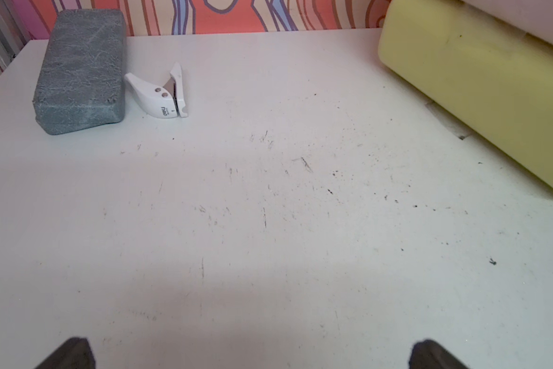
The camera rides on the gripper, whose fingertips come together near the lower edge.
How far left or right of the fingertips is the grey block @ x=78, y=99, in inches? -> Just about 5.8 inches to the left.
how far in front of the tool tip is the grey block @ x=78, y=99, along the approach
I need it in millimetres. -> 196 millimetres forward.
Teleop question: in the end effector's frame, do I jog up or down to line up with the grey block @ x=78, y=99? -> Shift up.
